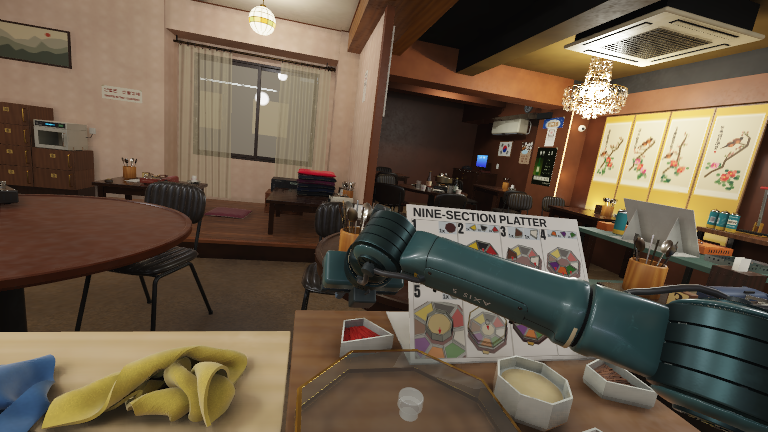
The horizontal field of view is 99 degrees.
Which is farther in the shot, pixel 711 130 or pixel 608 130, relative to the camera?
pixel 608 130

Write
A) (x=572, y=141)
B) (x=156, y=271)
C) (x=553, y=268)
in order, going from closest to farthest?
(x=553, y=268), (x=156, y=271), (x=572, y=141)

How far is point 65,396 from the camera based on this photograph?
0.406m

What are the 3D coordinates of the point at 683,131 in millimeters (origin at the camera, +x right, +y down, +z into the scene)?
(3369, -951, 3735)

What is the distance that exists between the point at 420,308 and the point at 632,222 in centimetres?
217.8

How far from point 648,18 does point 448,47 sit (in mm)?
2506

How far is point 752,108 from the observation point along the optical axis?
316.6 centimetres

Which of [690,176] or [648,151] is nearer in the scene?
[690,176]

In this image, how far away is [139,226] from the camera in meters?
1.350

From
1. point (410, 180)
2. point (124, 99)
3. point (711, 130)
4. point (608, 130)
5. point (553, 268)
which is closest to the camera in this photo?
point (553, 268)

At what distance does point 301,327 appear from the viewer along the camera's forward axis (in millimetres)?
666

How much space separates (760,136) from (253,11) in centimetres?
496.0

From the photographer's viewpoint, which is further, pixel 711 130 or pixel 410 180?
pixel 410 180

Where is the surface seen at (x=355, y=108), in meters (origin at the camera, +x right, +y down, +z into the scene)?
(-0.386, -1.457, 4.501)

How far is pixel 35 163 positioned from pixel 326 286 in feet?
16.329

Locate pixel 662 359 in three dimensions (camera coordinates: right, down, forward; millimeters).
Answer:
(213, 110, 254)

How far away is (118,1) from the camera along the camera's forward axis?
3.807m

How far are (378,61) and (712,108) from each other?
3.531 meters

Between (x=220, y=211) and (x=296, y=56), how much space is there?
2335 millimetres

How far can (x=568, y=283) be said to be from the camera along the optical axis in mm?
296

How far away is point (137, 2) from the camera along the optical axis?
3.847 meters

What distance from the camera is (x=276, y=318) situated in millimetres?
2201

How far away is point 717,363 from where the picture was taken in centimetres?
22.5
